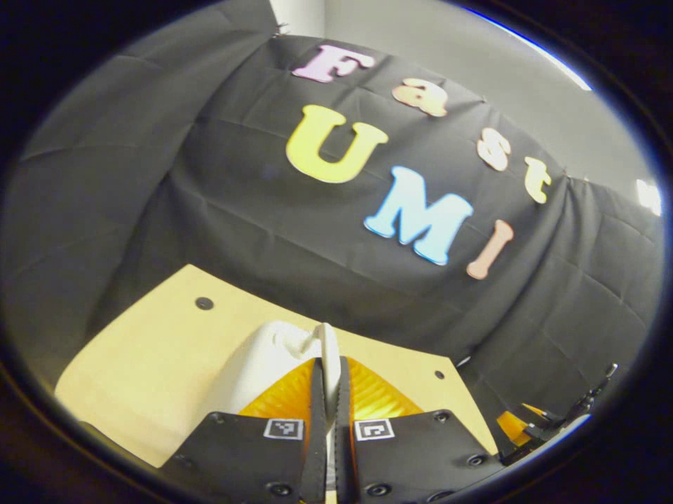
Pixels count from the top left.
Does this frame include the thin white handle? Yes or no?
yes
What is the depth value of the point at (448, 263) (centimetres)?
96.2
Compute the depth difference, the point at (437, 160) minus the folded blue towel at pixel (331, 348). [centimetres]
not in the image
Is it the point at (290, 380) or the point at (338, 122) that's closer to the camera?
point at (290, 380)
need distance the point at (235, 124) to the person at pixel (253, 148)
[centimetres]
can't see any person
